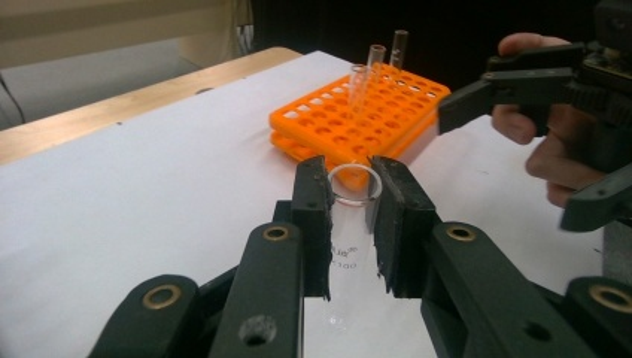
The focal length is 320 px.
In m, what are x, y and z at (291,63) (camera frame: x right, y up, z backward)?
(-0.043, 0.205, -0.571)

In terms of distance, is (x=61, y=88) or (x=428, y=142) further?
(x=61, y=88)

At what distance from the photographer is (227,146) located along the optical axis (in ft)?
1.215

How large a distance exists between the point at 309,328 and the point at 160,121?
0.304 m

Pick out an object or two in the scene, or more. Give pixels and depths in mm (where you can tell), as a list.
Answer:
- clear glass test tube (346, 258)
- orange rack (358, 121): 350 mm

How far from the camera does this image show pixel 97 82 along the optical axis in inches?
70.59

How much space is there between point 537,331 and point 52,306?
0.903 feet

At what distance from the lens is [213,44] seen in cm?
185.7

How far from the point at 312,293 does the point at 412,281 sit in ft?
0.084

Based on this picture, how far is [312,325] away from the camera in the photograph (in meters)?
0.226

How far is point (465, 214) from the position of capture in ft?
1.083

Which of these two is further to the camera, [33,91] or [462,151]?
[33,91]

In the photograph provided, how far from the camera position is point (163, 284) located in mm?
61

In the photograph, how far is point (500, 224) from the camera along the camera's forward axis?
1.057 feet

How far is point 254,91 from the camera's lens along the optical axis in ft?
1.568

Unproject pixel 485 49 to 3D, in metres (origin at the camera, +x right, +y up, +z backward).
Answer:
(0.499, 0.381, -0.947)

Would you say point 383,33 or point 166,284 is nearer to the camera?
point 166,284

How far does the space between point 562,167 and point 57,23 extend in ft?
5.248
